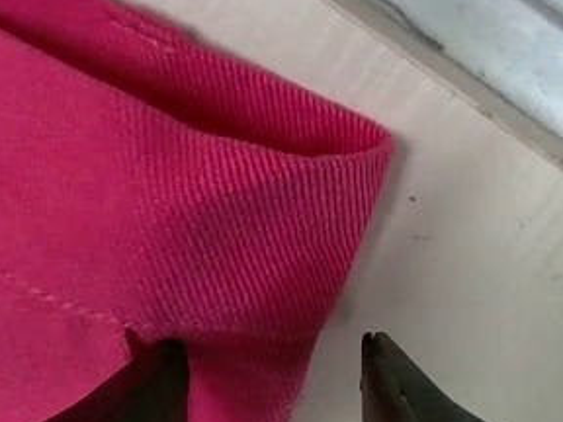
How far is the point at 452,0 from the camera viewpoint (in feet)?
0.468

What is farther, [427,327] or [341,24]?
[427,327]

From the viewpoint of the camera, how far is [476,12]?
142mm

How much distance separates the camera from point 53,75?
0.149 m

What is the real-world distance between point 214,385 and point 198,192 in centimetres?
4.4

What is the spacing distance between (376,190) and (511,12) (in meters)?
0.040

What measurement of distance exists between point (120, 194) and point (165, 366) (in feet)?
0.125

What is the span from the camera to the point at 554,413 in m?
0.160

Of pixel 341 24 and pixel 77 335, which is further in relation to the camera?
pixel 77 335

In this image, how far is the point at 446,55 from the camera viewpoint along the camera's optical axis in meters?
0.146

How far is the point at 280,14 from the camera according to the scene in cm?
14.4

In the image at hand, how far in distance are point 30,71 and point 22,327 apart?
0.055 meters

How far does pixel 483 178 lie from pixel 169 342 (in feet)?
0.213

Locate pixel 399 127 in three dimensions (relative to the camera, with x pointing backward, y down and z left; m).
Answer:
(-0.141, -0.015, -0.022)

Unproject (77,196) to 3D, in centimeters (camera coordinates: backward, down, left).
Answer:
(-15.2, -0.3, 4.0)

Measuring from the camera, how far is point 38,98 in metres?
0.151

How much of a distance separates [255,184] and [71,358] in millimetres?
61

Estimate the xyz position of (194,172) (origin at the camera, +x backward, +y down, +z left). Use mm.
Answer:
(-141, -7, 16)

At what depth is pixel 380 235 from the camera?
154mm

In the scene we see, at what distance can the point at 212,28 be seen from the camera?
5.88 inches
